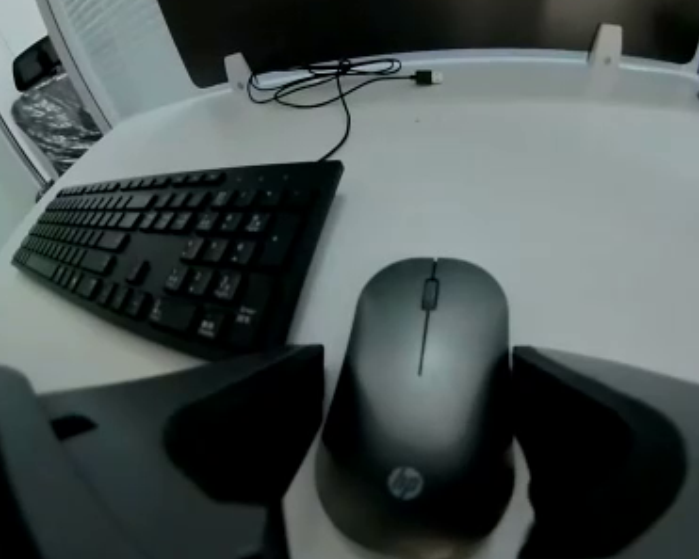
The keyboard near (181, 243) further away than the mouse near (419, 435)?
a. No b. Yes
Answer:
b
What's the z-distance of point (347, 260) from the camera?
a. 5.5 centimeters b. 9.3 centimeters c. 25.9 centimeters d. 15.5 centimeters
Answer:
d
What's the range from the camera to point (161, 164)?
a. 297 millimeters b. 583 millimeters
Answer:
a
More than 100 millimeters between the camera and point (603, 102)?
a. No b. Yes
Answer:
b
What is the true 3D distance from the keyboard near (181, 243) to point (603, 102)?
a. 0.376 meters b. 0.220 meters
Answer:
a
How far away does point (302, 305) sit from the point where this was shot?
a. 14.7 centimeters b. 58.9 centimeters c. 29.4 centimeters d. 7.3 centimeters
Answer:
a
